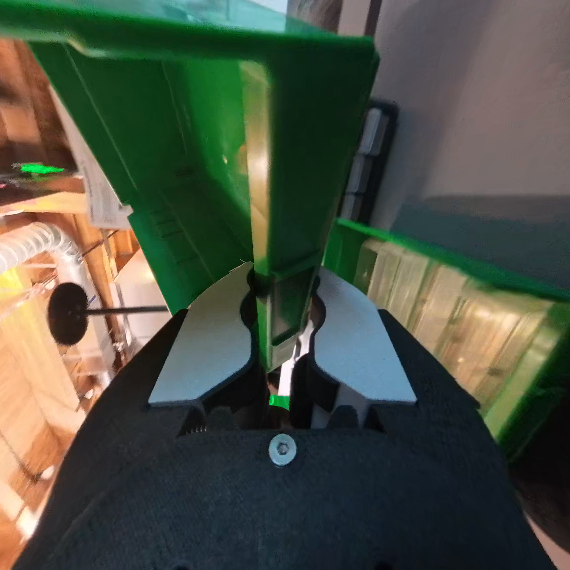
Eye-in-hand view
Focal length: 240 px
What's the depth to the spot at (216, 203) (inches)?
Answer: 11.4 in
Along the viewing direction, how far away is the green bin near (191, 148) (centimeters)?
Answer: 29.4 cm
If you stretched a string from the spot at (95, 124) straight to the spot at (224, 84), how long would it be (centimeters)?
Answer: 18.3 cm
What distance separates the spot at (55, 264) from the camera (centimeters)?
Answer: 288.3 cm
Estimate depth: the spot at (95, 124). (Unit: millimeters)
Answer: 246 mm
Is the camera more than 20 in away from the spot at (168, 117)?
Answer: no
